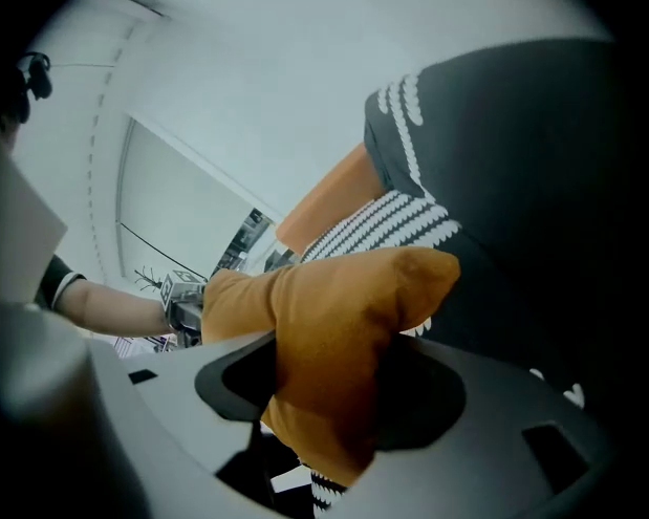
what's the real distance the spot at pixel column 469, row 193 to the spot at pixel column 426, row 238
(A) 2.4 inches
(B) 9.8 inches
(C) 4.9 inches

C

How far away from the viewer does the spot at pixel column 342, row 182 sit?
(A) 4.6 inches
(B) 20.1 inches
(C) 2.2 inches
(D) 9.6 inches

B

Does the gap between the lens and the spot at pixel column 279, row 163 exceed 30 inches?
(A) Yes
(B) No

A

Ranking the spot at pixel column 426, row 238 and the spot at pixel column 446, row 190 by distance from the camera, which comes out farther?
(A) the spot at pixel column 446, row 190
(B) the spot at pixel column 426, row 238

B

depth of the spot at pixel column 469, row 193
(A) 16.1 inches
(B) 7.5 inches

B

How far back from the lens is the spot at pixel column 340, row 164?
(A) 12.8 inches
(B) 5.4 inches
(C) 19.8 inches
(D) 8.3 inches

C

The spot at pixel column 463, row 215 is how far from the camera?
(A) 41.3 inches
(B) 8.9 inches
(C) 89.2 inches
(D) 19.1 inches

B

